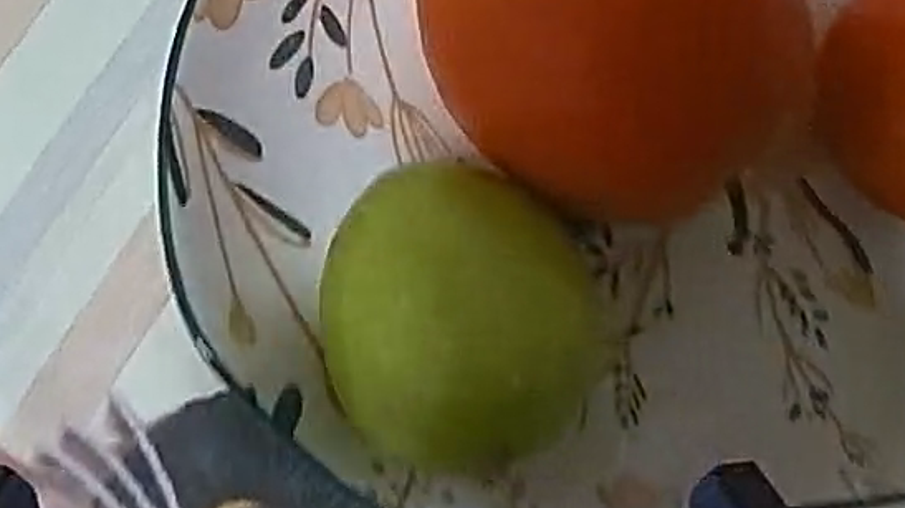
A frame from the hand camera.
### Which is the far one, the green fruit at (465, 343) or the patterned plate at (760, 320)?
It would be the patterned plate.

### What's the minimum gripper opening that fits around the green fruit at (465, 343) in millimeters?
roughly 52 mm

### I'm wondering how far the patterned plate at (760, 320) is from the green fruit at (465, 343). Answer in millimeters.
The distance is about 95 mm.

